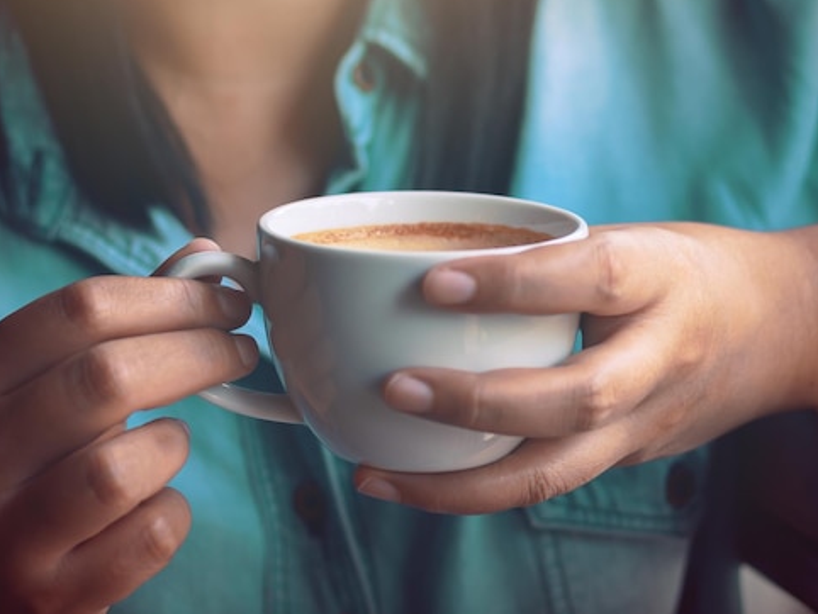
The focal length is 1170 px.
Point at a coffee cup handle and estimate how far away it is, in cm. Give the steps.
Position in the image: (252, 287)
Edges: (209, 251), (263, 419)
Apparent span = √((263 − 209)² + (419 − 251)²) = 176 px
Physical span ≈ 5.2 cm
Distance from the camera = focal length × physical span / apparent span = 1170 × 5.2 / 176 = 34.6 cm
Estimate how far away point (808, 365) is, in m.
0.41
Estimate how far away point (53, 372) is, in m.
0.33
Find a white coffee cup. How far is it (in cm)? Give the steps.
Position in the image: (382, 324)
Edges: (172, 273), (576, 324)
Apparent span = √((576 − 172)² + (324 − 273)²) = 407 px
Physical span ≈ 11.1 cm
Distance from the camera = focal length × physical span / apparent span = 1170 × 11.1 / 407 = 31.9 cm
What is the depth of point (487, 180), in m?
0.49
